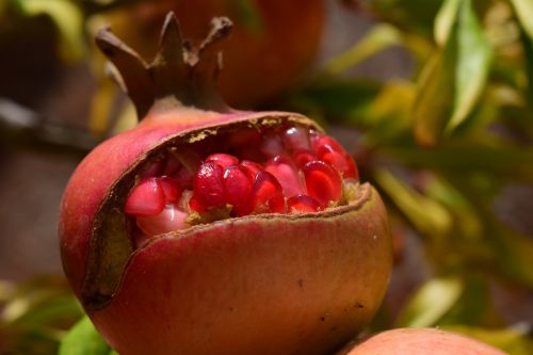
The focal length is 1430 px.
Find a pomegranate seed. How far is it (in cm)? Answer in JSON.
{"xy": [163, 222], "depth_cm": 30.5}
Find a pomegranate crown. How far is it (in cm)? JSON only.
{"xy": [171, 68], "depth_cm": 33.8}
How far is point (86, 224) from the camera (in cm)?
30.5
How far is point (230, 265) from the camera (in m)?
0.292
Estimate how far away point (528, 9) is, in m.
0.384
